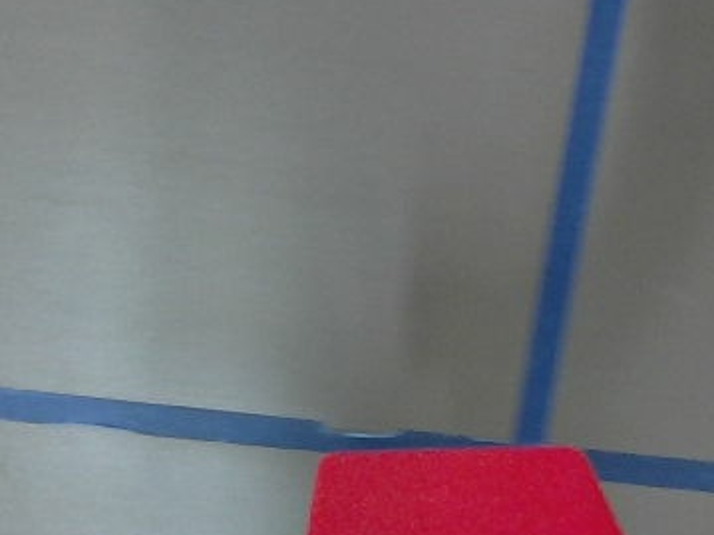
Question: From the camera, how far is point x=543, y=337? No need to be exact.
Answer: It's about 28 centimeters away.

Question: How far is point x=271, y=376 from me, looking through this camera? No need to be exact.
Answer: About 29 centimeters from the camera.

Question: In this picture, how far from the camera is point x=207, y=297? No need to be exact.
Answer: About 28 centimeters.

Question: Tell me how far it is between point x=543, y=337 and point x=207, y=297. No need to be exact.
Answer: About 10 centimeters.

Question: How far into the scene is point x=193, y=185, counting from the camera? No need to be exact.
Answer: 28 centimeters, roughly.

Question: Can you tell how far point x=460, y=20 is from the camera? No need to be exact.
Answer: Its depth is about 27 centimeters.

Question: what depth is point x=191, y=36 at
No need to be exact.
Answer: The camera is 27 centimeters from point x=191, y=36.

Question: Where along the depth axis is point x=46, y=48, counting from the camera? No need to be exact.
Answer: Approximately 28 centimeters.

